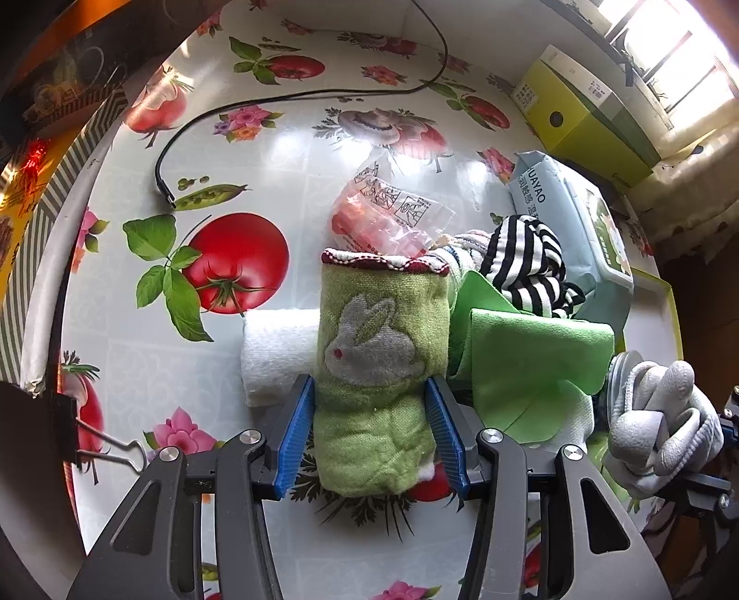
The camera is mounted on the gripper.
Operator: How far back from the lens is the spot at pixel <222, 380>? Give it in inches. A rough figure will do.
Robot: 5
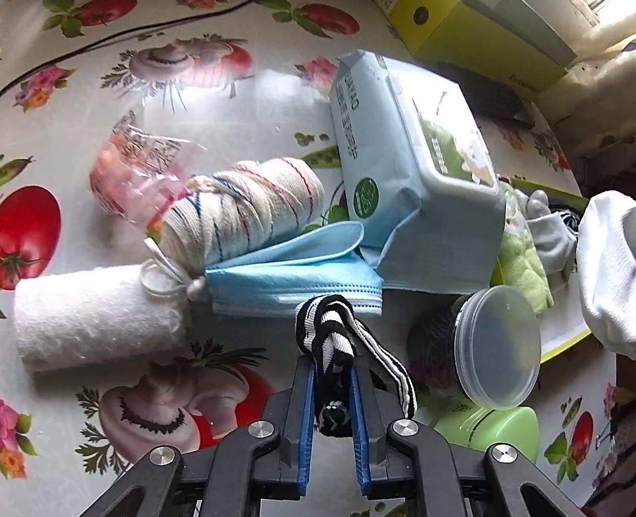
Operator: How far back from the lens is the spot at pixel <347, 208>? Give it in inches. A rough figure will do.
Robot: 8
